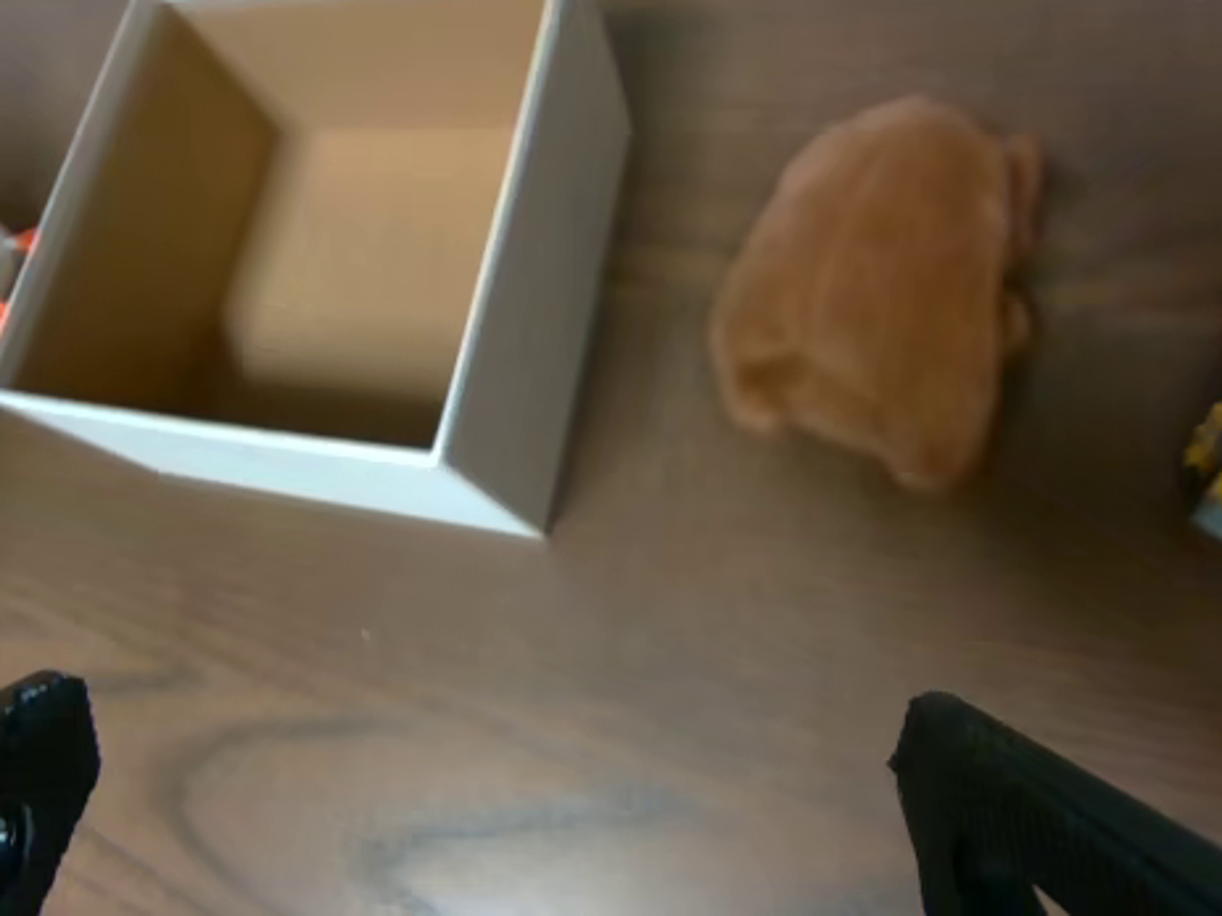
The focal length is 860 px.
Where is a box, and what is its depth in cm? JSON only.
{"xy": [304, 299], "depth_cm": 39.4}
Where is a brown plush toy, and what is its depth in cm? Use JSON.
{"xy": [869, 312], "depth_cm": 23.1}
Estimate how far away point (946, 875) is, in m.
0.087
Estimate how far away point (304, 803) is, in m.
0.317
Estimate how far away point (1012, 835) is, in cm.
7.7
